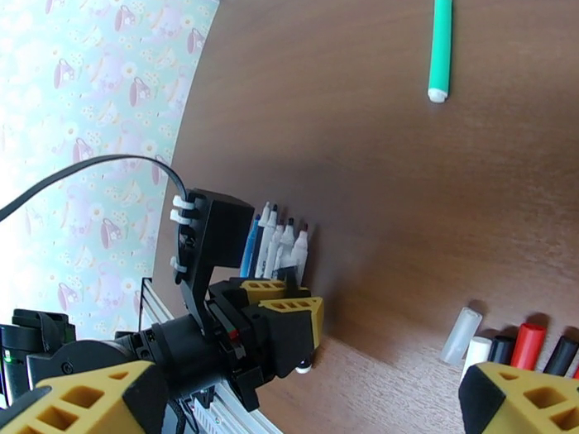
Which way would a fan aimed from the green pen near (x=441, y=35) at the pen caps near (x=538, y=350) push the air, left or right as seen by the camera?
A. right
B. left
Answer: A
If a sonar at the camera pinged, whose echo would come back first, the pen caps near (x=538, y=350) or the green pen near (x=441, y=35)?
A. the pen caps
B. the green pen
Answer: A
If someone said the pen caps near (x=538, y=350) is nearer the camera than the green pen near (x=441, y=35), would they be right or wrong?
A. wrong
B. right
Answer: B
With a barrier placed midway between the green pen near (x=441, y=35) and the pen caps near (x=538, y=350), which side of it in the image, left or right, would the arm reach to grab the pen caps near (x=538, y=350)?
A. left
B. right
Answer: B
